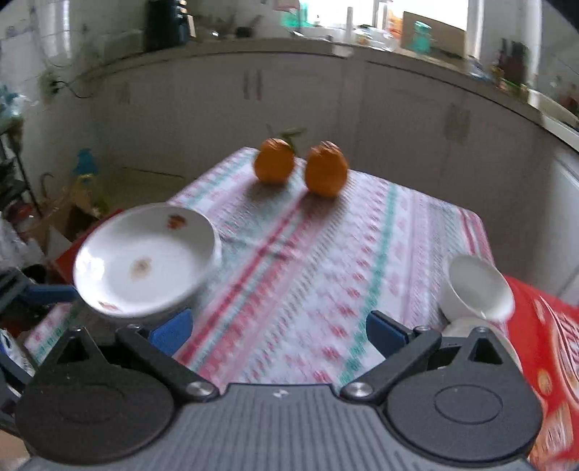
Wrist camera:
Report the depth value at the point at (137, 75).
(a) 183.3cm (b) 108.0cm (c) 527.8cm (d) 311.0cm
b
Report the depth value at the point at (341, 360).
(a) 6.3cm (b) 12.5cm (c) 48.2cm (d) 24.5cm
d
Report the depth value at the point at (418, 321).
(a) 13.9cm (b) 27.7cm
b
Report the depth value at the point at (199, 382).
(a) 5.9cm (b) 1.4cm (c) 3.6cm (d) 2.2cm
a
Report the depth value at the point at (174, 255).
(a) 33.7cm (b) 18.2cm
a
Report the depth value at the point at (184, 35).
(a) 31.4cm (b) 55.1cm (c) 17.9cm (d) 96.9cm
d
